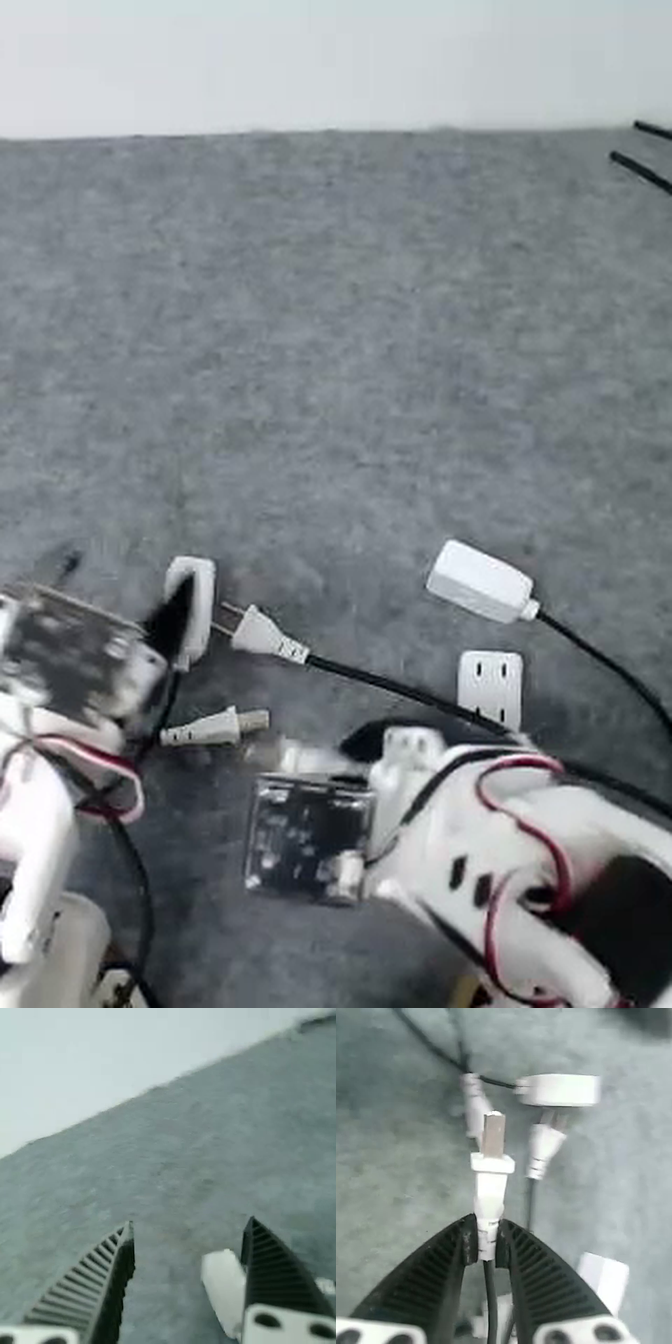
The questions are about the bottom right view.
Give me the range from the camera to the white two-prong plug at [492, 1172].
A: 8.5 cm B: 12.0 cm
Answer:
B
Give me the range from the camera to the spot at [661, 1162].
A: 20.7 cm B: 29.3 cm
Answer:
B
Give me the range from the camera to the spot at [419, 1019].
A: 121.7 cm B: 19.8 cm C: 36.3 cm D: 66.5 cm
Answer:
B
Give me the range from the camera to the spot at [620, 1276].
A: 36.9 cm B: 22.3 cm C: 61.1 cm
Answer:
B
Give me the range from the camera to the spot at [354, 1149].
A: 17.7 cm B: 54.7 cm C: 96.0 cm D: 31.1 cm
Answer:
A
